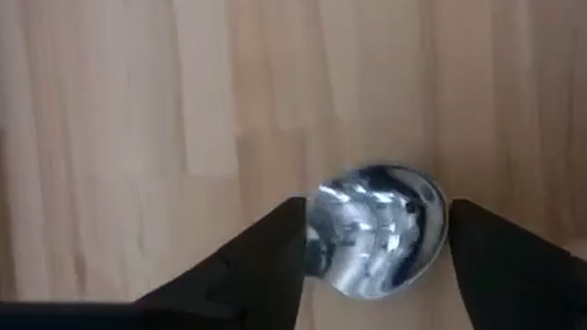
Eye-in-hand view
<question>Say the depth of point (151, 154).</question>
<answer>16.2 cm</answer>
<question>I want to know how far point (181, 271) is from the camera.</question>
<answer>16.0 cm</answer>
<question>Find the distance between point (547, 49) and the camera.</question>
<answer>9.3 cm</answer>
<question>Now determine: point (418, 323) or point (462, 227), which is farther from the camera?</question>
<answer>point (418, 323)</answer>
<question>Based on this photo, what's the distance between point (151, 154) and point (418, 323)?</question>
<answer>10.5 cm</answer>
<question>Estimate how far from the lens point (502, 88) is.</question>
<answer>9.9 cm</answer>
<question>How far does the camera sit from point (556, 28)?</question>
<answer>9.2 cm</answer>
